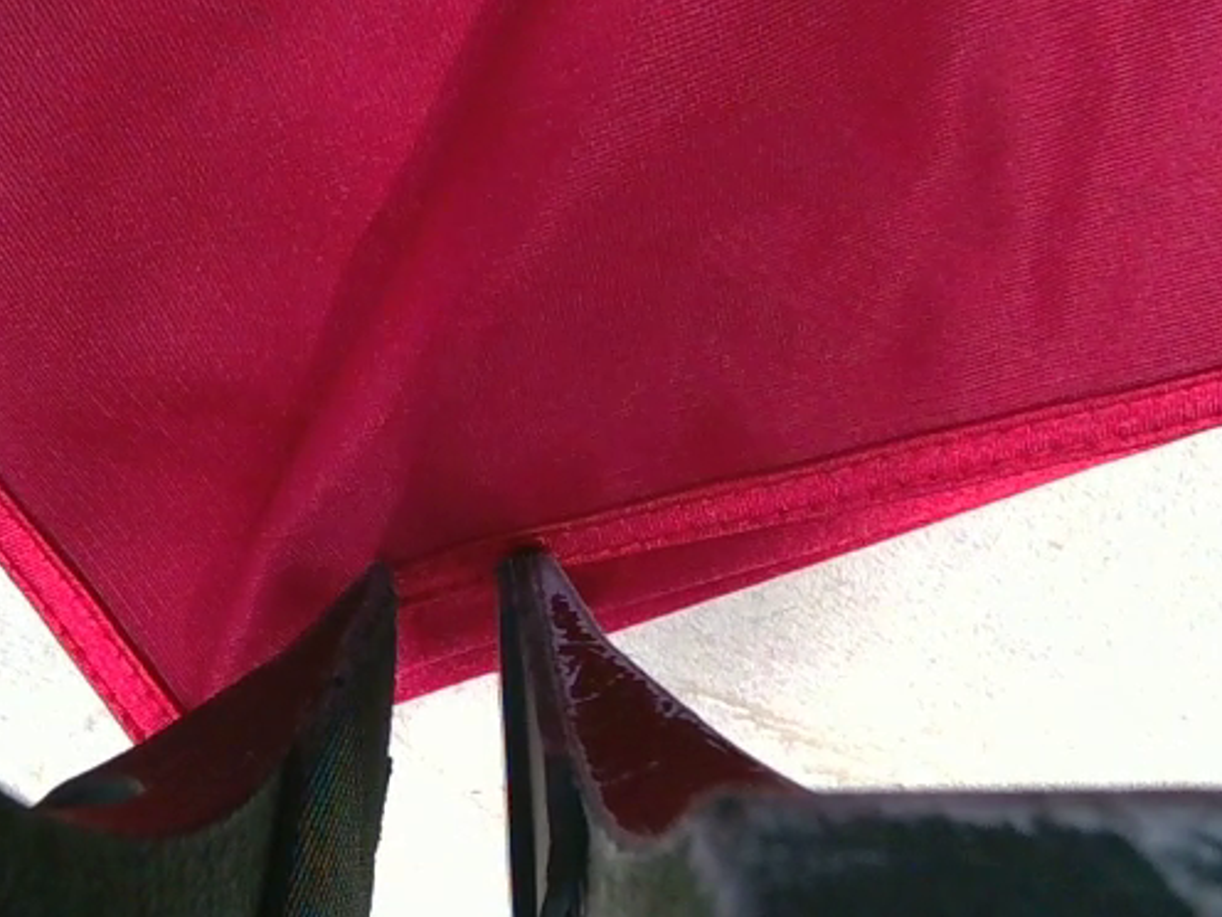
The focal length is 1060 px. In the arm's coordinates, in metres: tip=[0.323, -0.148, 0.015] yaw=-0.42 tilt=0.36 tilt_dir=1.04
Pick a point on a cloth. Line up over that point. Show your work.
Cloth: at (659, 186)
Spot straight below the gripper: (463, 577)
Gap right in the image ≈ 0.024 m
Gap up in the image ≈ 0.056 m
Image right, in the arm's axes = (cos(yaw), sin(yaw)) = (cos(-0.42), sin(-0.42)) = (0.913, -0.408)
Image up, in the arm's axes = (-sin(yaw), cos(yaw)) = (0.408, 0.913)
Move = gap right × image right + gap up × image up = 0.024 × (0.913, -0.408) + 0.056 × (0.408, 0.913) = (0.045, 0.041) m
Target = tip + move = (0.323, -0.148) + (0.045, 0.041) = (0.368, -0.107) m
Distance to move = √(0.045² + 0.041²) = 0.061 m
Lined up to begin with (within 0.02 m)? 0.061 ≥ 0.02, so no
